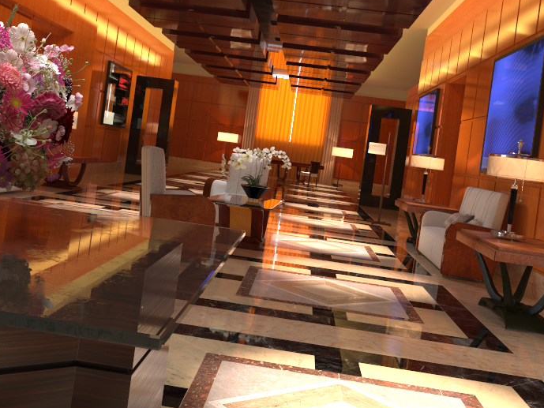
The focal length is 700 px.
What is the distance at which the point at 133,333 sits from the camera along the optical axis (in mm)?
1152

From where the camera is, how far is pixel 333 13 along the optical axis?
10.7 meters

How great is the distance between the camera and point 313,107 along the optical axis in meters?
28.6

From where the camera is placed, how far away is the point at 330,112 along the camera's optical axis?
1123 inches

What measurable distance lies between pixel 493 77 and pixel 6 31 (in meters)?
7.96

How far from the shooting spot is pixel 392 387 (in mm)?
3514

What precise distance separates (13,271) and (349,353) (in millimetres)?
2796

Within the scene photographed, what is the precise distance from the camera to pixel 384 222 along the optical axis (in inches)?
495

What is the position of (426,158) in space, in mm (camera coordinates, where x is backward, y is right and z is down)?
(-9619, 2108, -629)

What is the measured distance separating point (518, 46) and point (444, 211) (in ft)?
7.47

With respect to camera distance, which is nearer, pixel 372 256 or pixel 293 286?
pixel 293 286

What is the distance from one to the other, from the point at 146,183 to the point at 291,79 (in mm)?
15571

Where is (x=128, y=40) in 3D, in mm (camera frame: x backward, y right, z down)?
(-16695, -3502, -3979)

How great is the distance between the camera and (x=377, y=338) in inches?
175

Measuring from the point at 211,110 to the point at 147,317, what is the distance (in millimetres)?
28024

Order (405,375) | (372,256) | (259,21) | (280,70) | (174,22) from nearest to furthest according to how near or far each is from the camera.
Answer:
(405,375) → (372,256) → (174,22) → (259,21) → (280,70)

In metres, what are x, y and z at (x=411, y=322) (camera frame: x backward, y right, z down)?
(-5.02, 0.98, 0.82)

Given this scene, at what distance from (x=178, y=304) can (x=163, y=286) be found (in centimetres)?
16

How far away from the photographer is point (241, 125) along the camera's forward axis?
28866mm

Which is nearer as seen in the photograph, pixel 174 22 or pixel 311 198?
pixel 174 22

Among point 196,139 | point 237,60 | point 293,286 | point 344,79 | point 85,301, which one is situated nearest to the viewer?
point 85,301

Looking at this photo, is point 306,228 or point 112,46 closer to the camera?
point 306,228

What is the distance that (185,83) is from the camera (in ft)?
94.7
